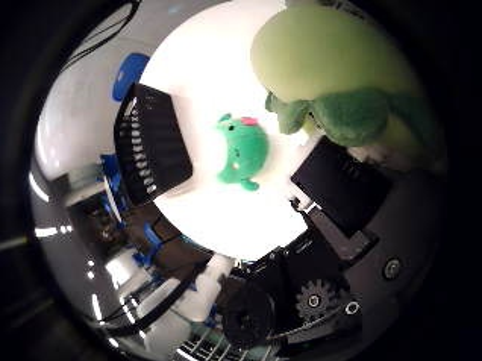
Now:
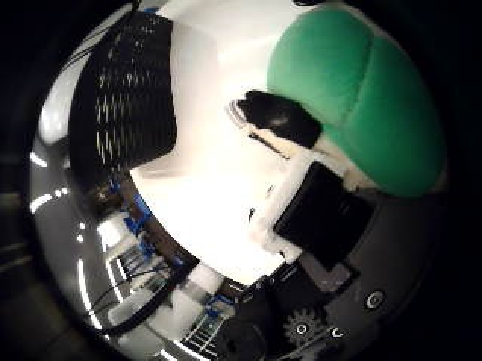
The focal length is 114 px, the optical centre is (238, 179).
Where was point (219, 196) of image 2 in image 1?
[217, 192]
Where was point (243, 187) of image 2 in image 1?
[226, 184]
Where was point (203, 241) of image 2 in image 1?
[214, 227]
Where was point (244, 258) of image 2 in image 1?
[238, 228]
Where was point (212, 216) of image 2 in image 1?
[216, 204]
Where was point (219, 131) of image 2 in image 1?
[213, 164]
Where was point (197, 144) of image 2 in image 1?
[204, 171]
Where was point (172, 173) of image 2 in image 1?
[191, 188]
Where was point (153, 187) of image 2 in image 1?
[177, 201]
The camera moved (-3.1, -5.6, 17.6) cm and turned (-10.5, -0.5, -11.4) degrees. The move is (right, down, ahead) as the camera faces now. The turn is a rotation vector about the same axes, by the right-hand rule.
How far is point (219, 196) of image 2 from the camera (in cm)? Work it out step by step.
Match in image 1: (217, 192)
Lens distortion: small
Corrected for the turn = (217, 192) rotated by (10.5, 0.5, 11.4) degrees = (218, 167)
Disparity in y = 167 - 196 = -29 px
Pixels from centre = 167 - 179 = -12 px
Depth = (focal length * move down - pixels from centre * move ahead) / disparity = (114 * (-5.6) - (-12) * 17.6) / (-29) = (-638.4 - (-211.2)) / (-29) = -427.2 / (-29) = 14.7 cm
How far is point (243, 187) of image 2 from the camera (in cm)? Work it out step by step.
Match in image 1: (226, 184)
Lens distortion: small
Corrected for the turn = (226, 184) rotated by (10.5, 0.5, 11.4) degrees = (228, 161)
Disparity in y = 161 - 187 = -26 px
Pixels from centre = 161 - 179 = -18 px
Depth = (focal length * move down - pixels from centre * move ahead) / disparity = (114 * (-5.6) - (-18) * 17.6) / (-26) = (-638.4 - (-316.8)) / (-26) = -321.6 / (-26) = 12.4 cm
